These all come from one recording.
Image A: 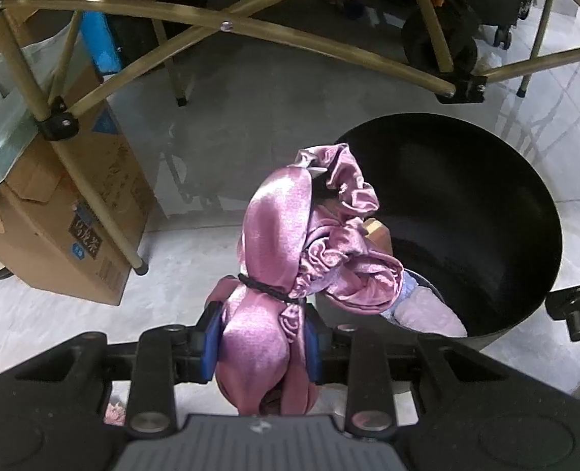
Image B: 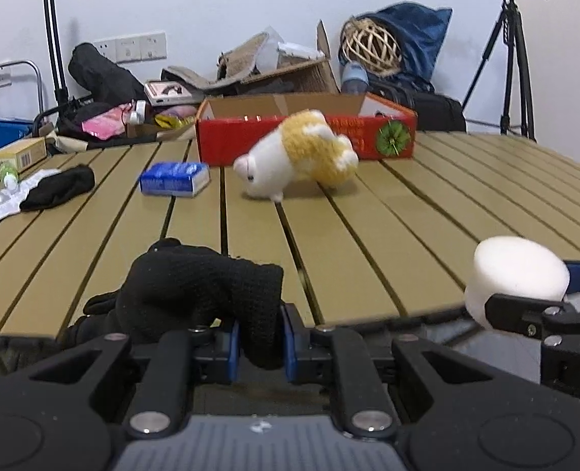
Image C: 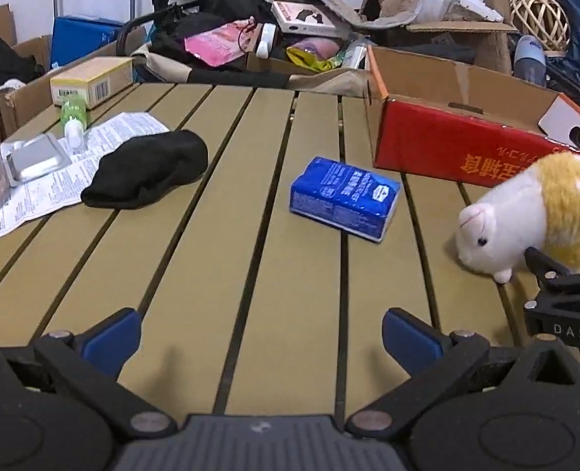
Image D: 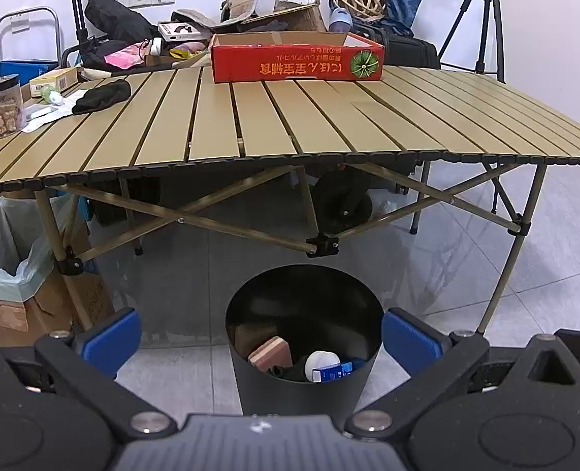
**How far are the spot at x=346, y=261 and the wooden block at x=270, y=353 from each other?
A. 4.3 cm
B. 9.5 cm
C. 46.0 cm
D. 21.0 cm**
C

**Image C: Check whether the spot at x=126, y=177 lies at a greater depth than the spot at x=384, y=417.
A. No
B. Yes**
B

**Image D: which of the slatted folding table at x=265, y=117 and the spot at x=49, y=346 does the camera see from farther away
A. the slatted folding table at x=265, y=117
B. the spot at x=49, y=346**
A

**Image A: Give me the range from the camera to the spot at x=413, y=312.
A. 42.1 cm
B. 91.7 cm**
A

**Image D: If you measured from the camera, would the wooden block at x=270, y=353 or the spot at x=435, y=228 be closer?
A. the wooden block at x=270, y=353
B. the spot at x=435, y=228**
A

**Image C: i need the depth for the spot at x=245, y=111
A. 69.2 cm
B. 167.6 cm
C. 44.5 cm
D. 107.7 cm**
C

